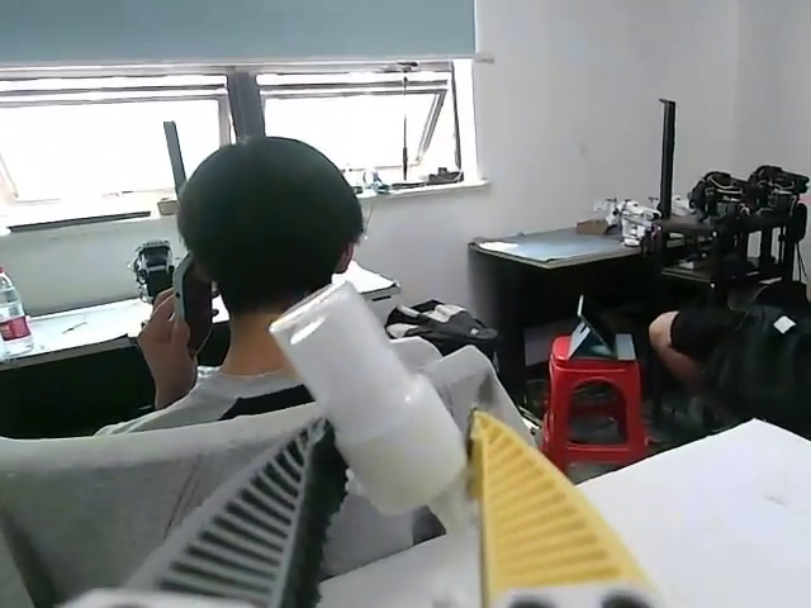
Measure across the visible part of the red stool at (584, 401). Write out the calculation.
Physical size: about 26.4 cm
Edge pixels: (548, 405), (640, 395)
Apparent size = sqrt((640 - 548)^2 + (405 - 395)^2) = 93 px
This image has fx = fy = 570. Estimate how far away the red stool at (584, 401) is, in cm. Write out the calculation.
Distance = focal length * physical size / apparent size = 570 * 26.4 / 93 = 161.8 cm
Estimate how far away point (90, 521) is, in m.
0.502
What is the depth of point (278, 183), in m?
0.567
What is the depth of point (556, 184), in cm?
252.1
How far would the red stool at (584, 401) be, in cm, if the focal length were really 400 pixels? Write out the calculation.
Distance = focal length * physical size / apparent size = 400 * 26.4 / 93 = 113.5 cm
